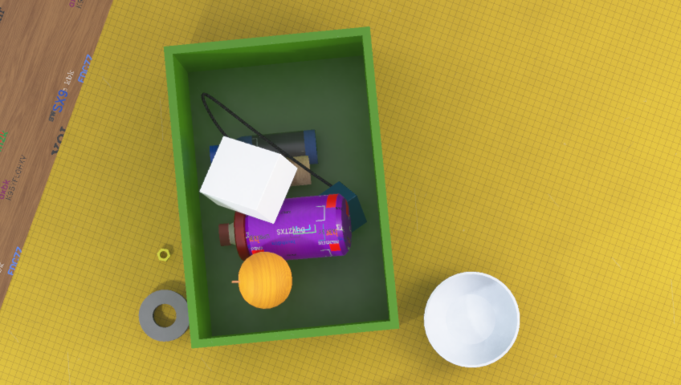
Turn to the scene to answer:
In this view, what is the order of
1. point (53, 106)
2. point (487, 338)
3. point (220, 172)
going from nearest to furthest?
point (220, 172) < point (487, 338) < point (53, 106)

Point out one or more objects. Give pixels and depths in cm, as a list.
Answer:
- box (248, 179): 262.4 cm

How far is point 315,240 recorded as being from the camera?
2654mm

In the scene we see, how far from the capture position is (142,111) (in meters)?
2.860

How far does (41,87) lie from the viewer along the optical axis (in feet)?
11.958

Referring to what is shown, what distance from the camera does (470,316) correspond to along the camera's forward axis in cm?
283.5

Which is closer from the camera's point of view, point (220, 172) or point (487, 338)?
point (220, 172)

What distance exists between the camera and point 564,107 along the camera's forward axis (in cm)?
285.1

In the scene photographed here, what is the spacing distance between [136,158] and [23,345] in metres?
0.295

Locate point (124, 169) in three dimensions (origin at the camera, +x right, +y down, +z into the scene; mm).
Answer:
(-293, -31, 2856)

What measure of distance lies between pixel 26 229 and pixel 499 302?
1.109m

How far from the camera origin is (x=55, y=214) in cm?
285.4

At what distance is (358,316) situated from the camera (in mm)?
2838

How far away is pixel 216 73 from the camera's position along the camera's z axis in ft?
9.375

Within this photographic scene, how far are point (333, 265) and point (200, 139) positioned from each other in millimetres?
248

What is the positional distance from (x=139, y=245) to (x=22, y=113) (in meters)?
0.866

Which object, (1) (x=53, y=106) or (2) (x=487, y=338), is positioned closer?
(2) (x=487, y=338)

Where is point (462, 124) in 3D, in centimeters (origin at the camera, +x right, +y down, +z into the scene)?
(16.5, -9.2, 285.2)
